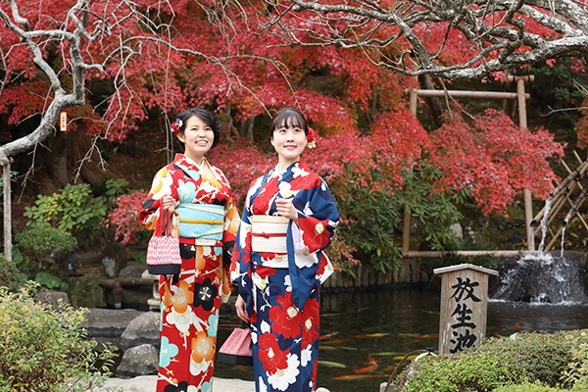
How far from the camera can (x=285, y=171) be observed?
3.50 meters

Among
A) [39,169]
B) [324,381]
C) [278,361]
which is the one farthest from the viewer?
[39,169]

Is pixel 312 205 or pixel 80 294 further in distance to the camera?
pixel 80 294

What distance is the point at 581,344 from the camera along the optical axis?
10.4 feet

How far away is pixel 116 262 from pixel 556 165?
11.3 m

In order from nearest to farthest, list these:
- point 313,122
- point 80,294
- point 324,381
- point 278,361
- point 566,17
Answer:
point 278,361 → point 566,17 → point 324,381 → point 313,122 → point 80,294

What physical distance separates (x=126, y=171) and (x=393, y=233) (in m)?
6.29

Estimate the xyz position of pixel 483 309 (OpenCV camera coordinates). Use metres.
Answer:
(1.43, 0.86, 4.32)

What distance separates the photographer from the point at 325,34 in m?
6.66

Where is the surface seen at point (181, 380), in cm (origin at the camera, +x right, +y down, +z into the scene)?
(-71, 116, 360)

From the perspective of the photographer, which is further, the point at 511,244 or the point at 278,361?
the point at 511,244

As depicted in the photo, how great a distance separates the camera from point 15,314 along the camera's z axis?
3035mm

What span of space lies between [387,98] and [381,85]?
0.89ft

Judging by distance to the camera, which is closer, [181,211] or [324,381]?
[181,211]

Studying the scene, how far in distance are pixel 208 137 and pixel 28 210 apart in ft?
21.9

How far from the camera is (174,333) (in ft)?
11.8

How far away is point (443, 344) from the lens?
441 cm

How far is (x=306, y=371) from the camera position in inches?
133

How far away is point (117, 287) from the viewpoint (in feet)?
29.9

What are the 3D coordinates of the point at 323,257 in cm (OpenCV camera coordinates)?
(18, 37, 348)

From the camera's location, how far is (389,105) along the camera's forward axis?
791cm

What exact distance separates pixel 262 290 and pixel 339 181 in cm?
428

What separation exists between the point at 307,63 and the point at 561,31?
4042 millimetres
